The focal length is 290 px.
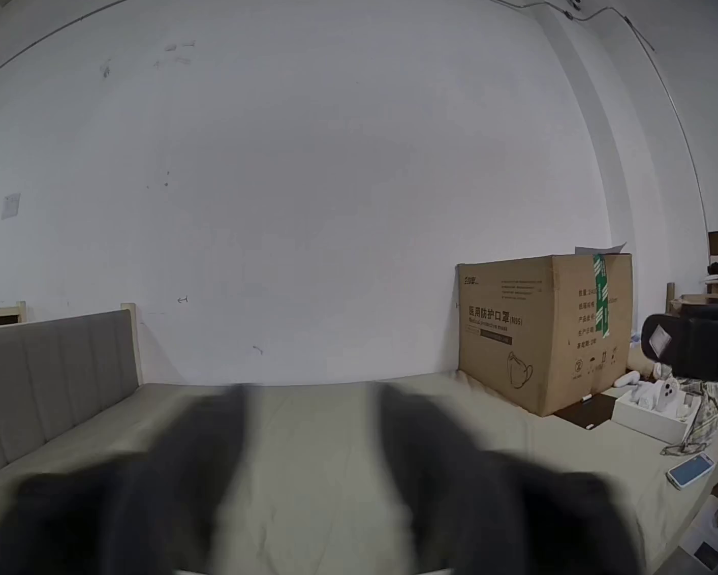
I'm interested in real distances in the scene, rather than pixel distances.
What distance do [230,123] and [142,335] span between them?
3.614 ft

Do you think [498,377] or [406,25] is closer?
[498,377]

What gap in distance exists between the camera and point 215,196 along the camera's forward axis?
44.28 inches

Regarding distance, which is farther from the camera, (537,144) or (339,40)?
(537,144)

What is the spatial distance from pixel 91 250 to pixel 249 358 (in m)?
0.979

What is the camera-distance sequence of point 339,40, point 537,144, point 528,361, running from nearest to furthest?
point 528,361, point 339,40, point 537,144

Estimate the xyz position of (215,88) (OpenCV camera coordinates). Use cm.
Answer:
(-69.4, -101.1, 110.1)

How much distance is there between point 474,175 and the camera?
1372 mm

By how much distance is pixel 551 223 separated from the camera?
1484mm

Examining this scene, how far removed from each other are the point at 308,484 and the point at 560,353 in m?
0.790

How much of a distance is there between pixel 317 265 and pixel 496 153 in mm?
1162

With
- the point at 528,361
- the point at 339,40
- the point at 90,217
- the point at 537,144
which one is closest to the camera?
the point at 528,361

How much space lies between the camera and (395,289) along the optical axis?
129.4 cm

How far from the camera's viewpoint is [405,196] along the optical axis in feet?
4.256

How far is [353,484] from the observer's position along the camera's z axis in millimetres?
546

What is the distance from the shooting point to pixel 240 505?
1.444 feet

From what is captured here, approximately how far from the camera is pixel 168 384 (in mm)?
1084

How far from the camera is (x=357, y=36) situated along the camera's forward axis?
49.06 inches

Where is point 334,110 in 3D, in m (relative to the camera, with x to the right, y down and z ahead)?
(-0.092, -0.857, 1.226)

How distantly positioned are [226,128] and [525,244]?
1.658 metres

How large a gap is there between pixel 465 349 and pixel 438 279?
1.149 ft

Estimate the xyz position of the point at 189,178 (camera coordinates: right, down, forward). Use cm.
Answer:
(-76.3, -49.7, 109.6)

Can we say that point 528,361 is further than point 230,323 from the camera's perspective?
No
